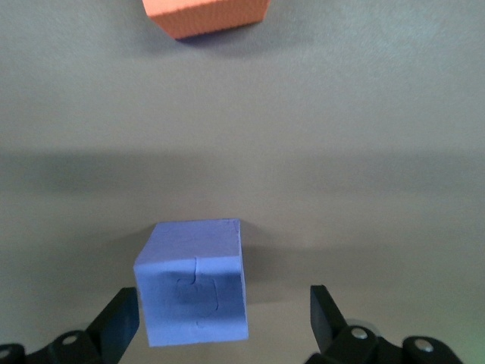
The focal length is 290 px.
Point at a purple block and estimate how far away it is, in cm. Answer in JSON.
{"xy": [194, 292], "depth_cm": 16.7}
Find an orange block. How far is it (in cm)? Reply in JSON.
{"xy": [206, 16], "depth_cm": 15.0}
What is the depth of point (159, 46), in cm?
18.9
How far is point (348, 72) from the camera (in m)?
0.20
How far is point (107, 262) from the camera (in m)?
0.23
